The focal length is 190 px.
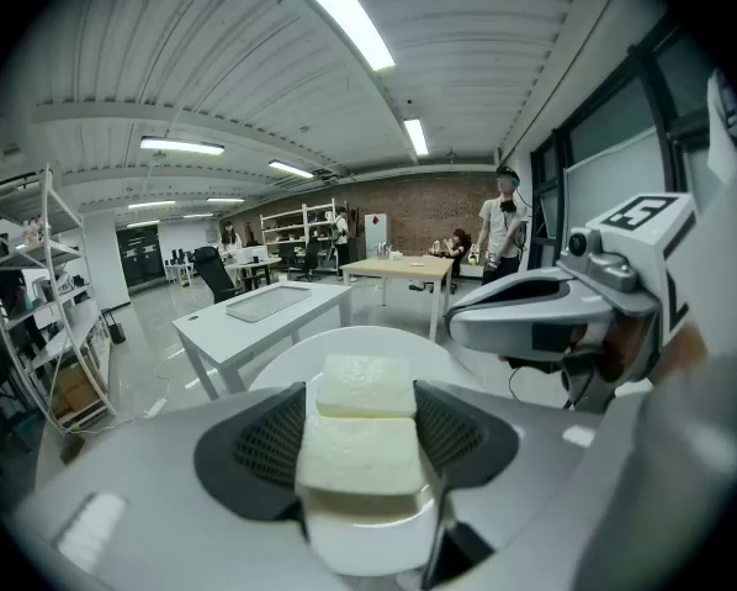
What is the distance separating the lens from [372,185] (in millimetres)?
3799

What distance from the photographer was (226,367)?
0.38 metres

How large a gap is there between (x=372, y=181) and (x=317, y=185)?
1.47 meters

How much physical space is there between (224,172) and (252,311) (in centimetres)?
416.0

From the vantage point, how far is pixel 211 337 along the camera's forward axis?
1.529ft

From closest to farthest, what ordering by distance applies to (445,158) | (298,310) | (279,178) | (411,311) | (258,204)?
(298,310), (411,311), (445,158), (279,178), (258,204)

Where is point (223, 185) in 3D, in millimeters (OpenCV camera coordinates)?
(-3629, -2777, 3538)

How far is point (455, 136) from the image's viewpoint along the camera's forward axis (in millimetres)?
2187

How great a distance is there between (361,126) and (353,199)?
2009mm

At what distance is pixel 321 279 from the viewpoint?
401.4 centimetres

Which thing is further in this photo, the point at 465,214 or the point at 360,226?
the point at 360,226

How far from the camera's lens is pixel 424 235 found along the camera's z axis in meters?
3.72

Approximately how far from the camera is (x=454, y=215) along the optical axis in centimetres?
339.4

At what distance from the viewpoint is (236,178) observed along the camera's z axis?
3.04m

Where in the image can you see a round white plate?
[366, 541]

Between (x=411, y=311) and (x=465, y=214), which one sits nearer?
(x=411, y=311)

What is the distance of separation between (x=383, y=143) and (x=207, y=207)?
17.659ft

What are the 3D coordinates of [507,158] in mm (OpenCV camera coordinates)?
(2455, -2405, 2392)
